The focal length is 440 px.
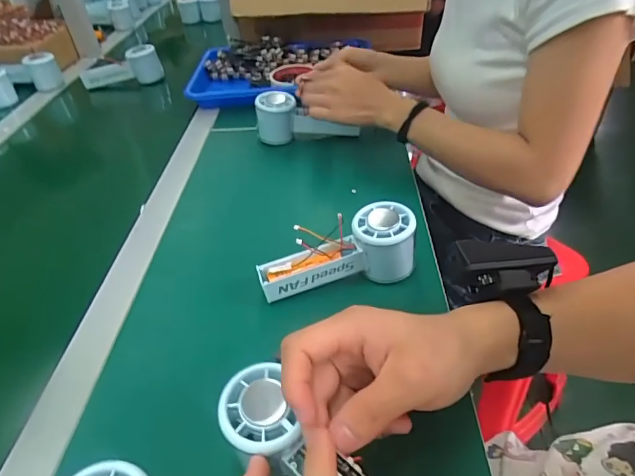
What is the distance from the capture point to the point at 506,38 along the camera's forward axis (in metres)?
0.487

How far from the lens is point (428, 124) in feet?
1.711

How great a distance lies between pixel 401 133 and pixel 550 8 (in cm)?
19.5

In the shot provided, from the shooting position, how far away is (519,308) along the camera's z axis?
292 mm

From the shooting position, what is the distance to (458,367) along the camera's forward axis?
25.1cm

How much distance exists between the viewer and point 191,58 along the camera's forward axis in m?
1.204

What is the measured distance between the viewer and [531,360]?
29.5cm

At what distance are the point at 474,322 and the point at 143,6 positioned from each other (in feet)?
4.624

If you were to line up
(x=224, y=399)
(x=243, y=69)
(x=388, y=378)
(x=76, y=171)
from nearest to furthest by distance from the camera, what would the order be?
(x=388, y=378)
(x=224, y=399)
(x=243, y=69)
(x=76, y=171)

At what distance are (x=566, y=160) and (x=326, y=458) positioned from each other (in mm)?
404

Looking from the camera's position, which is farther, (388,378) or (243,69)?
(243,69)

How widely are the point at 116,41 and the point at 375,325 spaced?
121.0 cm

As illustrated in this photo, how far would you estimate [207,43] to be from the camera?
46.24 inches

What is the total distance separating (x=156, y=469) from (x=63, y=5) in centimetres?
91.8

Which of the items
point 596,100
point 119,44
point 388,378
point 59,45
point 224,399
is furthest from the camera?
point 119,44

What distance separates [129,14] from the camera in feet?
3.734

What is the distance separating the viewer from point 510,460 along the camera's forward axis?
45.0 cm

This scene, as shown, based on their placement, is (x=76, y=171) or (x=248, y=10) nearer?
(x=248, y=10)

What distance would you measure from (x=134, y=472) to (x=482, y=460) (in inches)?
8.73

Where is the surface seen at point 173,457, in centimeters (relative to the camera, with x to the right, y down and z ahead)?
(-16.4, 25.2, 50.2)

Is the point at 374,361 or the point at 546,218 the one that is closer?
the point at 374,361

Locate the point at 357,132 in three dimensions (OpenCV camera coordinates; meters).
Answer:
(0.059, -0.156, 0.647)

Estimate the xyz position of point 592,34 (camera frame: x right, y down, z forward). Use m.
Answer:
(0.258, -0.191, 0.411)
